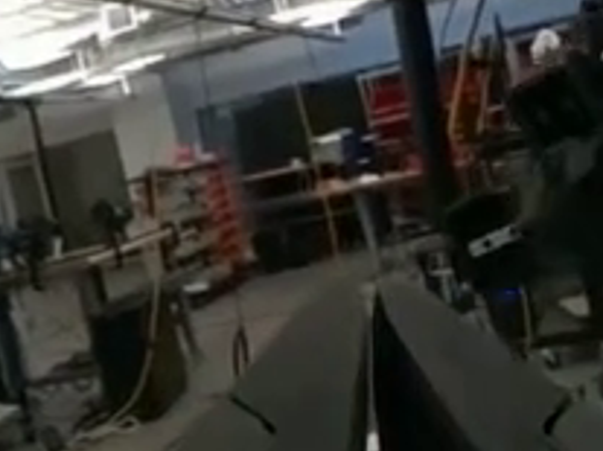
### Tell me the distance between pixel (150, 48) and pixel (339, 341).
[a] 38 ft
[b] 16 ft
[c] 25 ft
[b]

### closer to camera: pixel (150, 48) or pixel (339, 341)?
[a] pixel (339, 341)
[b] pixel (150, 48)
[a]

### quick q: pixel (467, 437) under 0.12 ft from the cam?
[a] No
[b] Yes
[a]

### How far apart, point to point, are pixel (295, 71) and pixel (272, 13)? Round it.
1 ft.

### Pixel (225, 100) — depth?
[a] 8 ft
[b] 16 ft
[b]

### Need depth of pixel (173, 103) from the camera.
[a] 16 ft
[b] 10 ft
[a]

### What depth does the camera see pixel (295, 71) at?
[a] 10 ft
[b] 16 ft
[b]

